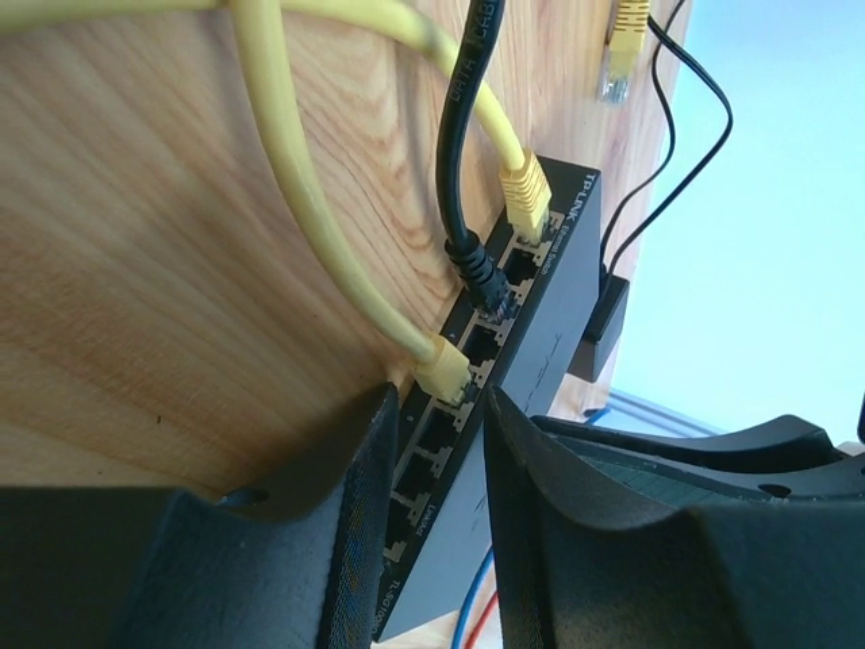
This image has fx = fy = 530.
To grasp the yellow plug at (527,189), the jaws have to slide right.
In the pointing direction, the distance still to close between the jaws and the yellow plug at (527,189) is 4.3 cm.
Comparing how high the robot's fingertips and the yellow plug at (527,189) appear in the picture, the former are lower.
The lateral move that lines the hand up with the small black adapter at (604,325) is 9.2 cm to the right.
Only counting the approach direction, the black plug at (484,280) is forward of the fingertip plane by 2.4 cm.
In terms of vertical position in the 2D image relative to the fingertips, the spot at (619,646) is further down.
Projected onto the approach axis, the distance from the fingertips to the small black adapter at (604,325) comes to 11.4 cm.
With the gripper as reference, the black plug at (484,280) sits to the right.
